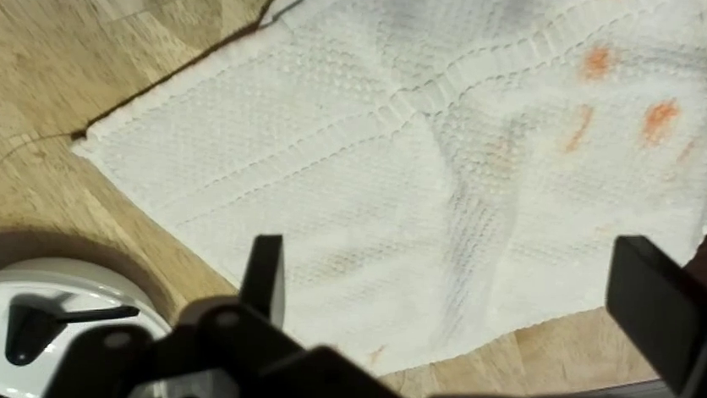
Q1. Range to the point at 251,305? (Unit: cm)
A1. approx. 12.4 centimeters

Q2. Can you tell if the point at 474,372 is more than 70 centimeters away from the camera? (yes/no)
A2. no

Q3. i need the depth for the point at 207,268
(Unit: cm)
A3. approx. 36.8 centimeters

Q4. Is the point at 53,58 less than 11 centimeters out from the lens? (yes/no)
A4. no

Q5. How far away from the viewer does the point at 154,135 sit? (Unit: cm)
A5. approx. 29.3 centimeters

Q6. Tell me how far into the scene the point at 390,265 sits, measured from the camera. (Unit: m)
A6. approx. 0.362 meters

